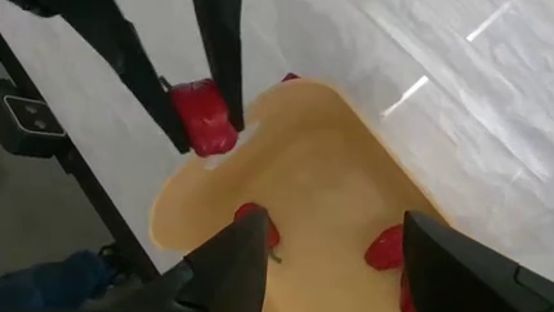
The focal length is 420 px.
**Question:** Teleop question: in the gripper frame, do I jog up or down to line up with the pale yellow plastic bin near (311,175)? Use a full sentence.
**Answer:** In the gripper's frame, pointing straight at the pale yellow plastic bin near (311,175) requires the gripper to move down.

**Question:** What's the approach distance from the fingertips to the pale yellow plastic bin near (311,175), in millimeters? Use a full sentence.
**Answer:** The along-axis distance from the fingertips to the pale yellow plastic bin near (311,175) works out to 192 millimeters.

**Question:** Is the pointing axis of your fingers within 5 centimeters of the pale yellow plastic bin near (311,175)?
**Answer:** Nope

